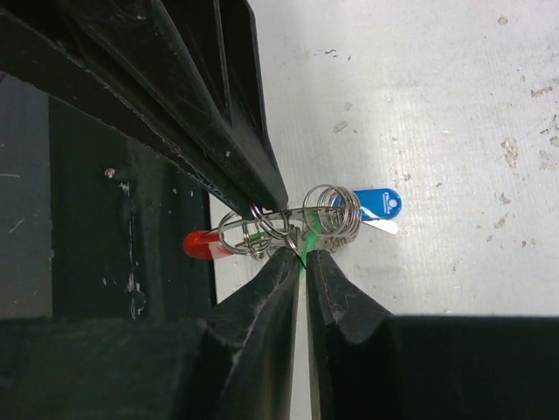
I'm checking: the surface at column 70, row 239 further than 20 centimetres from the camera?
Answer:
Yes.
Estimate how far from the lens the surface at column 130, row 243 is. Round it. Don't use digits.
Answer:
Thirty-one centimetres.
From where the camera sits, does the surface at column 328, row 120 lie nearer than the surface at column 245, row 164?
Answer:
No.
What is the depth value of the surface at column 217, row 137? Round it. Don't use digits.
Answer:
Twelve centimetres.
How far does the camera sit from the surface at column 210, row 212? Round it. Don't use digits.
Answer:
Thirty centimetres.
Estimate how far the surface at column 130, row 243 lies from the surface at column 70, row 239 in the physical scene. Round it. Don't use digits.
Answer:
Five centimetres.
How far off is the surface at column 517, row 37 from whoever took this picture? Round it. Don't use digits.
Answer:
Twenty-seven centimetres.
Checking: how far is the surface at column 210, row 212 from the surface at column 328, row 120? Round it. Don't use digits.
Answer:
Twelve centimetres.
